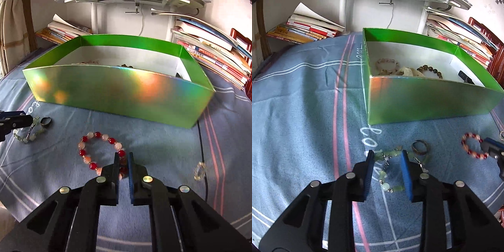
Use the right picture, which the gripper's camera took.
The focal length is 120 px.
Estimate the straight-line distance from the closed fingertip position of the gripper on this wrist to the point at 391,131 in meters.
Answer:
0.032

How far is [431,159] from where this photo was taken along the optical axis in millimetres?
133

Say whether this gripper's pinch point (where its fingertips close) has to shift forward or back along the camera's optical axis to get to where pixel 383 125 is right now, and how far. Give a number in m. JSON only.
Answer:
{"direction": "forward", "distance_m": 0.022}

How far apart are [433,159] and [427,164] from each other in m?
0.011

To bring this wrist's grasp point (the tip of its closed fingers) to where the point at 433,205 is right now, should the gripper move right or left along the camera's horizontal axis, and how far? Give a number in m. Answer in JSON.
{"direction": "right", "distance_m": 0.020}

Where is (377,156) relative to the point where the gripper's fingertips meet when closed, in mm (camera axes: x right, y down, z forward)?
(-10, 3, 0)

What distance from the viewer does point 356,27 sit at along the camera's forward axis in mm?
407

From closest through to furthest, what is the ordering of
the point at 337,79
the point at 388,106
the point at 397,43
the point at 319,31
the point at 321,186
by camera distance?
the point at 321,186 → the point at 388,106 → the point at 337,79 → the point at 397,43 → the point at 319,31

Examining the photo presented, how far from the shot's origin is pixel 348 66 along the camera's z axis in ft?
0.730

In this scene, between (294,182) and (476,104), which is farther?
(476,104)

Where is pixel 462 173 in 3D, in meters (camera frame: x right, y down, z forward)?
(0.111, 0.065, 0.122)

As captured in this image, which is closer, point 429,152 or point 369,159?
point 369,159

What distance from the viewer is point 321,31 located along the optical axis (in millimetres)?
285

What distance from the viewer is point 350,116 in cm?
15.7

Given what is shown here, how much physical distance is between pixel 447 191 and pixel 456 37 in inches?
18.28

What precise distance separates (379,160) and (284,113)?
16.6 cm

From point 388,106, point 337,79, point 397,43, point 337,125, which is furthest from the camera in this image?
point 397,43

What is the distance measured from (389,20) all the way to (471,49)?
384 mm

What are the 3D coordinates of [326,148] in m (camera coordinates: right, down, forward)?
(-0.062, 0.027, 0.130)

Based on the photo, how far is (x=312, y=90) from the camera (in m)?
0.179

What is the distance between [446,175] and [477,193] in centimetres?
6.7

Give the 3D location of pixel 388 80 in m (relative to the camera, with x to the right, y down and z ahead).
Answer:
(0.009, -0.038, 0.093)

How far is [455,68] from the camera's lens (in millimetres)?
269

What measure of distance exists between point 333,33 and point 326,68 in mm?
234

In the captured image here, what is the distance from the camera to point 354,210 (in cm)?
9.7

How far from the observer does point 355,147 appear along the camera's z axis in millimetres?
135

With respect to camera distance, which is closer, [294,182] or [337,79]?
[294,182]
